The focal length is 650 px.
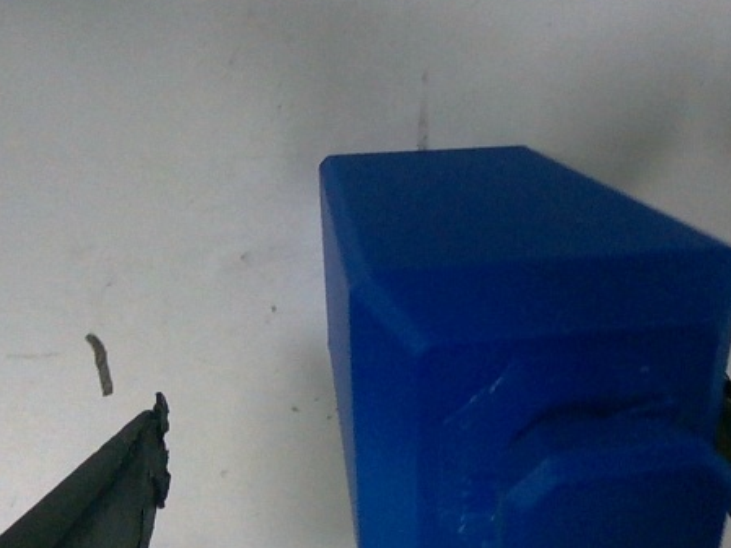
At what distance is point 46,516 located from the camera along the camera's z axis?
0.075 meters

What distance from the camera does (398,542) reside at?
80mm

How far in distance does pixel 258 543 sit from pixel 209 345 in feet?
0.191

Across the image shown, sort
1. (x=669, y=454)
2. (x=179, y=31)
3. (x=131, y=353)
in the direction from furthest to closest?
(x=131, y=353)
(x=179, y=31)
(x=669, y=454)

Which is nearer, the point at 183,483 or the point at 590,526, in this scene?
the point at 590,526

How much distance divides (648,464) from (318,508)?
0.116 meters

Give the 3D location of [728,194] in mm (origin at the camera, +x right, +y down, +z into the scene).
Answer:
(85, -19, 152)

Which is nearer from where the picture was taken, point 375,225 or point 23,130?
point 375,225

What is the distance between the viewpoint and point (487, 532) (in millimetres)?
77

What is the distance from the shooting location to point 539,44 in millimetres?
134

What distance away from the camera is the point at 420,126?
13.7 cm

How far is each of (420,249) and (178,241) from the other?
76 millimetres

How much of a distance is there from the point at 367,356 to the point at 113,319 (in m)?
0.087

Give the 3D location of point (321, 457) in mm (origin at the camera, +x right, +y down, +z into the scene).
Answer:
(-11, 46, 161)

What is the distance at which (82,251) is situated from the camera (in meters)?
0.135

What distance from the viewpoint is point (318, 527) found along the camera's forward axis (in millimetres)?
168

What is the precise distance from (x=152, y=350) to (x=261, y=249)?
3.4cm

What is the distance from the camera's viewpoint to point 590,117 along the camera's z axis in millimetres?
141

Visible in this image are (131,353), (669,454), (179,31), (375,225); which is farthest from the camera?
(131,353)

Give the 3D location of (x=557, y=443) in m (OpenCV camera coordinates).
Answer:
(0.020, 0.017, 0.067)

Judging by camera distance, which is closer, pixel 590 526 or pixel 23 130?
pixel 590 526

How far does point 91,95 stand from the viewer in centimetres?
12.5

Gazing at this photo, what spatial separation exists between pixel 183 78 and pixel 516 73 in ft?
0.224
